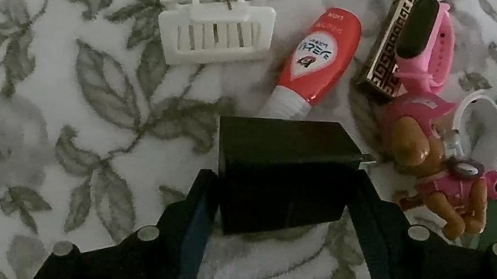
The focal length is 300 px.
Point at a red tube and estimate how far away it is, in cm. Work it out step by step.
Location: (323, 54)
Endpoints: (291, 55), (335, 84)
Size in the image = √((335 - 291)² + (84 - 55)²) = 53 px
Physical size ≈ 2.5 cm
Depth = focal length · physical size / size in the image = 300 · 2.5 / 53 = 14.2 cm
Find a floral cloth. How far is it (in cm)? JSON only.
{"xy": [44, 120], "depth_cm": 12.1}
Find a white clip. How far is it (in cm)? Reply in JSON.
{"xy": [212, 24], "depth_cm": 11.9}
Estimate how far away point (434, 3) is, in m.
0.143
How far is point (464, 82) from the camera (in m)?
0.182
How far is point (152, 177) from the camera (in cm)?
12.9
